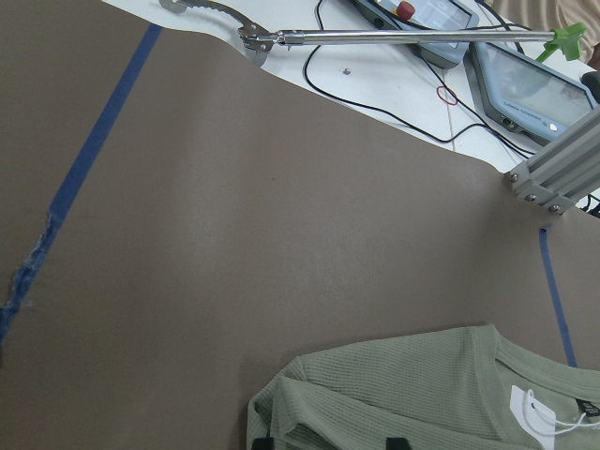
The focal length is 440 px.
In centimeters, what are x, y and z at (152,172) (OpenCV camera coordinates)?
(-9.6, -3.6, 28.4)

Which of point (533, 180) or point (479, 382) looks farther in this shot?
point (533, 180)

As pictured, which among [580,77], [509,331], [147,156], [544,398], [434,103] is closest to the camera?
[147,156]

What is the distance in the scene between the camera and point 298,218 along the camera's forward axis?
31.5 cm

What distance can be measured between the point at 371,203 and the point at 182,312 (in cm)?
17.8

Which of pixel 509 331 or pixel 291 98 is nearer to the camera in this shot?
pixel 509 331

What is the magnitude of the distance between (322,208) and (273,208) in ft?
0.133

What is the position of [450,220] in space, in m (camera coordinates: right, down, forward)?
(0.132, -0.006, 0.385)

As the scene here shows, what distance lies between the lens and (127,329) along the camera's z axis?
0.229 meters

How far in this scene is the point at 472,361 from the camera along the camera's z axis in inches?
12.30

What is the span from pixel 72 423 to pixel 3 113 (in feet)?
0.613

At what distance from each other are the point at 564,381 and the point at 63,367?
1.151 feet

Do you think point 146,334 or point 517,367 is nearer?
point 146,334

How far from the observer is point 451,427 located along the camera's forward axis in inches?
10.93

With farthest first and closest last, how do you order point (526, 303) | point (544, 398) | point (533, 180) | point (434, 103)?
point (434, 103)
point (533, 180)
point (526, 303)
point (544, 398)

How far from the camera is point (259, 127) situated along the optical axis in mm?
345

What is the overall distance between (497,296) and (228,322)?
230mm

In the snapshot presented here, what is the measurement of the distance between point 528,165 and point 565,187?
0.134 ft

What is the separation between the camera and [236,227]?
0.290m

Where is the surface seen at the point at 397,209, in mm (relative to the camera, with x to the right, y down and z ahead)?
(81, -15, 363)

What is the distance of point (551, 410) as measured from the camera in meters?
0.319

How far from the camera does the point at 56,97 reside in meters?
0.283

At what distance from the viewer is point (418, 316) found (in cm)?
31.5
